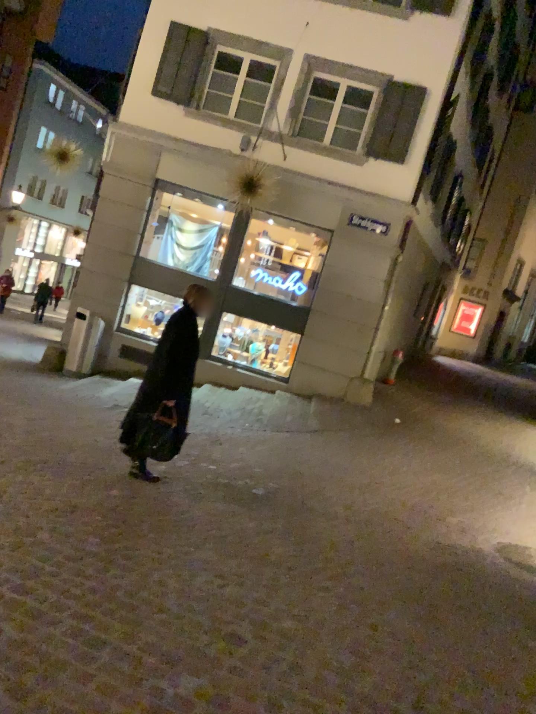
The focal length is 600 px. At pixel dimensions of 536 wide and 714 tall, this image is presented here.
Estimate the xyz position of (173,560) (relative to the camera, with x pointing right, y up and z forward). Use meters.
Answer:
(-0.50, -1.13, 3.19)

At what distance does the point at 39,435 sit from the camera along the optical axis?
194 inches

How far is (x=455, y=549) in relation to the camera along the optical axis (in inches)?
176

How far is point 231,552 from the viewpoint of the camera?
3494 millimetres

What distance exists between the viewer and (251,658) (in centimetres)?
244

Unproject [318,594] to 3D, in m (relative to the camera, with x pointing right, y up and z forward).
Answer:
(0.27, -1.31, 3.19)

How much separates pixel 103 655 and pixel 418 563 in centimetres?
243

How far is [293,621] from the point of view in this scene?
111 inches

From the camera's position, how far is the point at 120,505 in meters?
3.85

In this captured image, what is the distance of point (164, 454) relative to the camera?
4.53 metres

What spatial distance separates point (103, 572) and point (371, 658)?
1.32 metres

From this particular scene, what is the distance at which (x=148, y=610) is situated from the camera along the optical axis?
2621mm

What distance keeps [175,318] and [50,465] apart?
4.59 feet

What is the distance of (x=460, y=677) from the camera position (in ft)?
8.88

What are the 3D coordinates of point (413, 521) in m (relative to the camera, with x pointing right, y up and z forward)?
(1.20, -1.42, 4.89)
